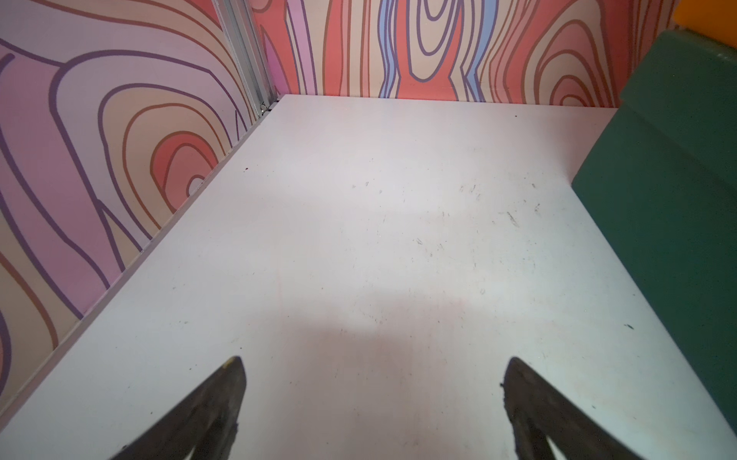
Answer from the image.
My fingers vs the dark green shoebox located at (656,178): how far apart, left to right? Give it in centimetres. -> Right by 18.6 centimetres
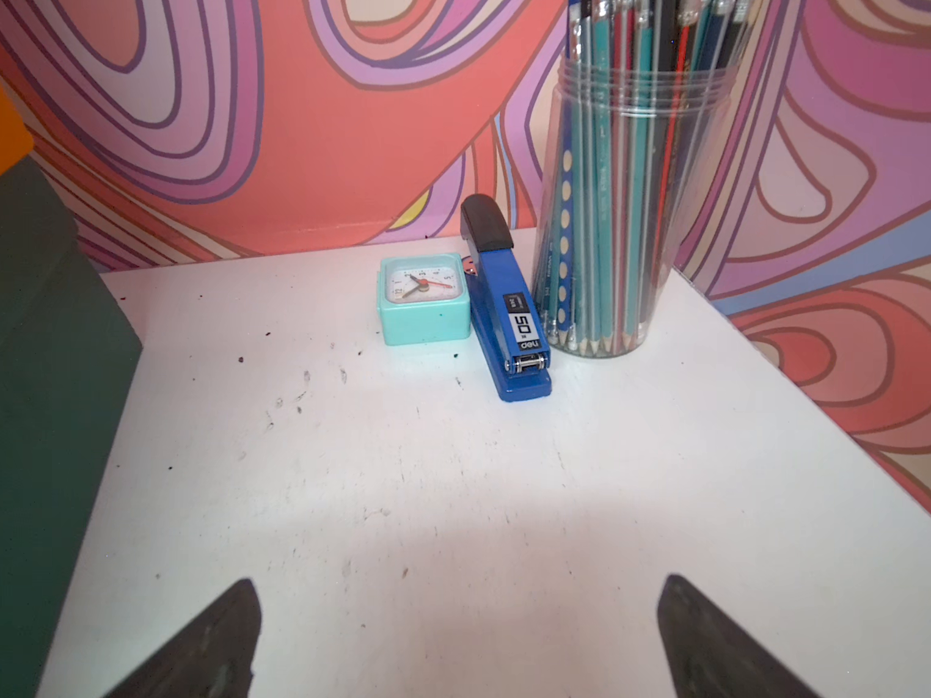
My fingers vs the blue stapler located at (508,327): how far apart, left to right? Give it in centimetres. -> Right by 2.6 centimetres
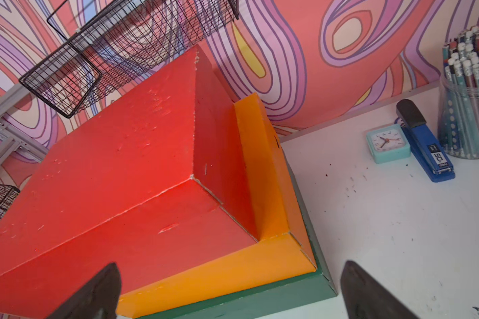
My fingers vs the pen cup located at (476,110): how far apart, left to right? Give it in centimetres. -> Right by 34.6 centimetres
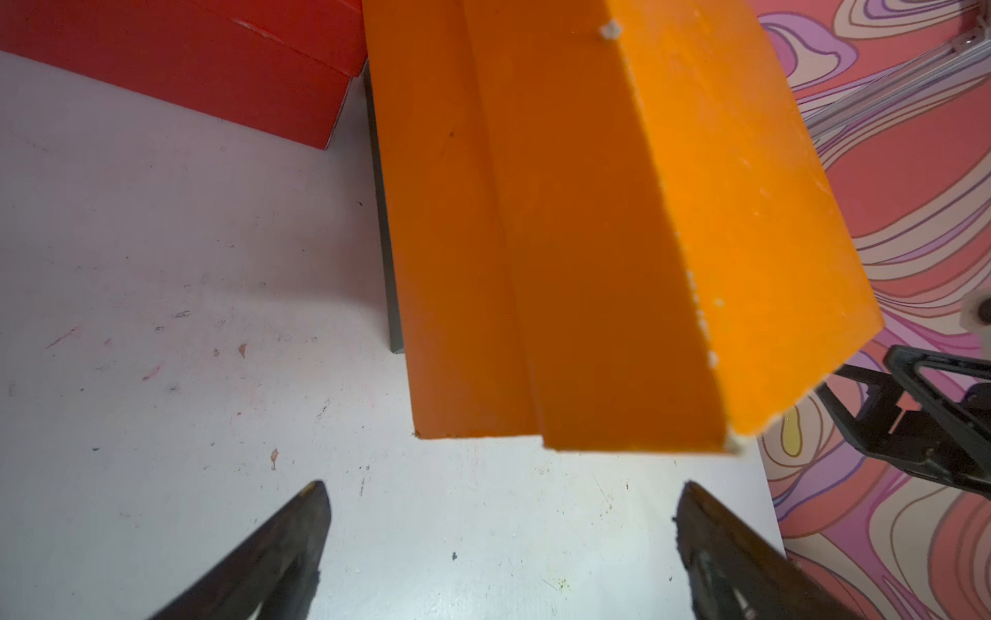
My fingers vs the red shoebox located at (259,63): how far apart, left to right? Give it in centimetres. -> Left by 13.9 centimetres
